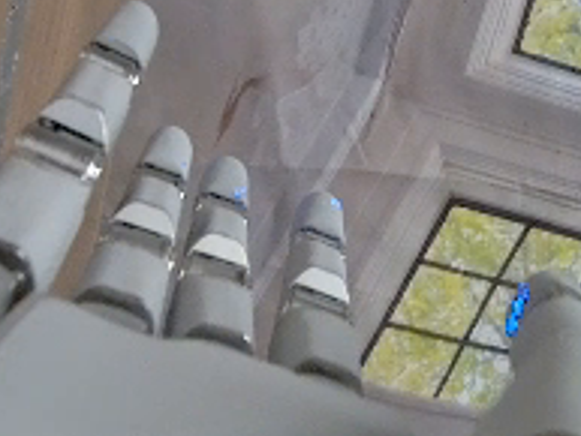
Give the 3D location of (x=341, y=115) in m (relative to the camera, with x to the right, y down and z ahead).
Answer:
(0.040, -0.076, 0.525)

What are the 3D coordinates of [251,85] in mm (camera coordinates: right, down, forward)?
(-31, -97, 517)

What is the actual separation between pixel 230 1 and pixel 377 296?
250 millimetres

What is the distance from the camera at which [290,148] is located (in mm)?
525

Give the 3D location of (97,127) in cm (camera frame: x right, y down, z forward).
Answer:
(-3.7, -1.6, 12.6)

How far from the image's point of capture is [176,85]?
1.687 ft

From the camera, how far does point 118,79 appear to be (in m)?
0.140

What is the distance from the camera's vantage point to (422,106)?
0.530m

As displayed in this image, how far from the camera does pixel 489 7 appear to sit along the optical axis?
51.7 cm

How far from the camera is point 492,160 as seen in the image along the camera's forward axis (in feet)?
1.781

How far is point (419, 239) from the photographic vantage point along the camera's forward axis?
0.552 meters

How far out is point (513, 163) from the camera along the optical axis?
1.787ft

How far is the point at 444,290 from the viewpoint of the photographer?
564 mm
